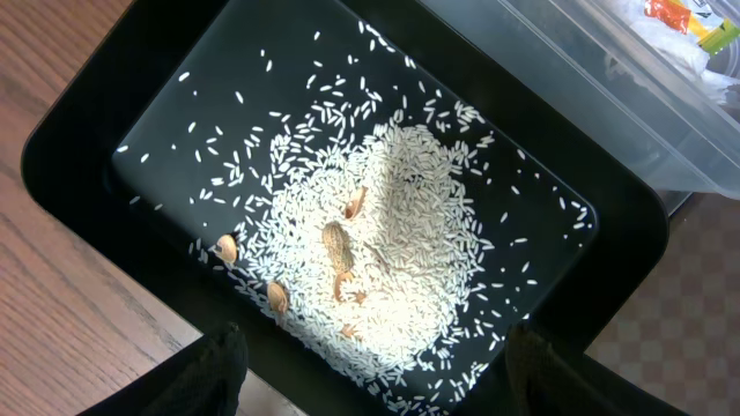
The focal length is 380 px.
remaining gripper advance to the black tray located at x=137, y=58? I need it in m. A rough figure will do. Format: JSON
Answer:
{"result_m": 0.13}
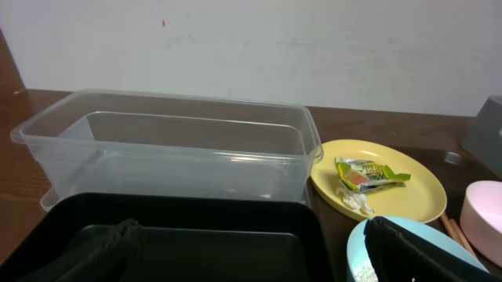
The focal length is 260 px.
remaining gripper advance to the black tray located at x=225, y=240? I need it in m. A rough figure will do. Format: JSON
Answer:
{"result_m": 0.13}
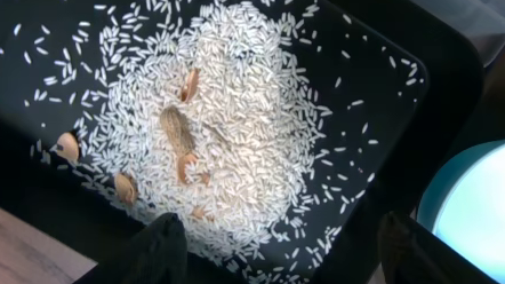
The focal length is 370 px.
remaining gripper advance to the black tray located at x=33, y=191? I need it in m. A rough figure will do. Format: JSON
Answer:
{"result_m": 0.08}
